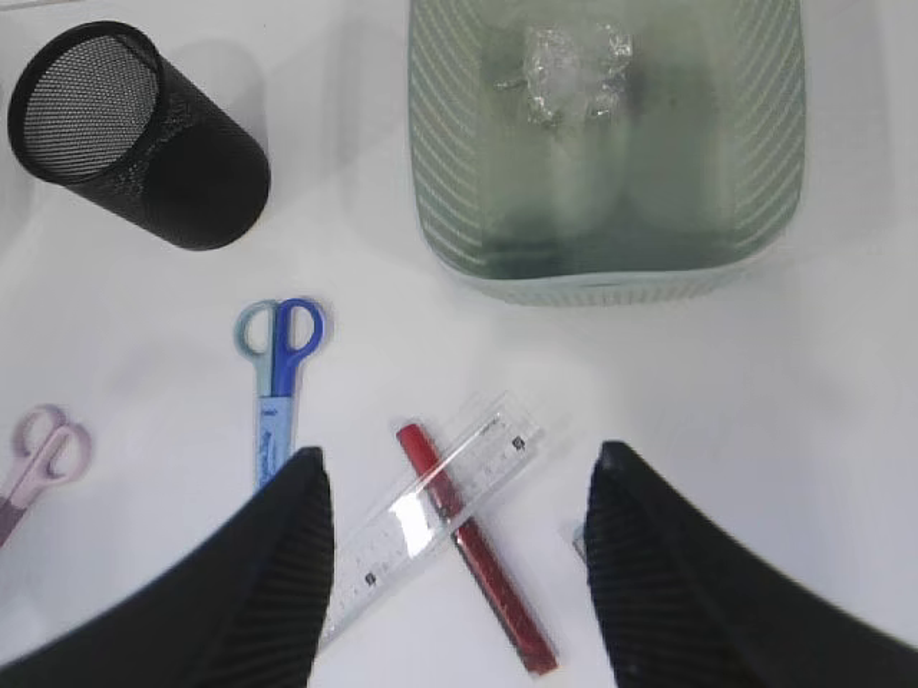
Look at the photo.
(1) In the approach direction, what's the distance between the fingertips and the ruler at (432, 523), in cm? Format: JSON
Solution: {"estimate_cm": 17}
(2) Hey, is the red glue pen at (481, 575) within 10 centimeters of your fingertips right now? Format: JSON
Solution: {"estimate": false}
